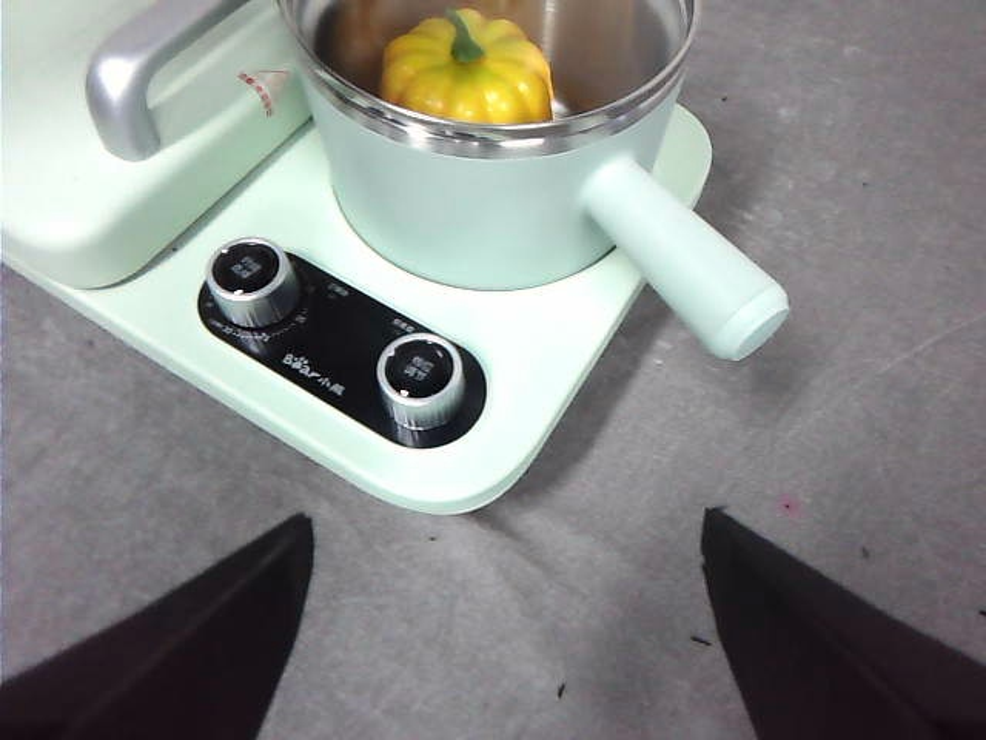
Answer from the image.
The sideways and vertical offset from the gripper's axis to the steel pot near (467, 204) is 0.01 m left and 0.04 m up.
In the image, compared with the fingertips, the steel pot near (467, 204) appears higher.
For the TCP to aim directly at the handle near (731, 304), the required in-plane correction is 0.07 m right and 0.01 m up.
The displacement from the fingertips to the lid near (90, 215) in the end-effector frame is 0.17 m left, 0.03 m up and 0.18 m forward.
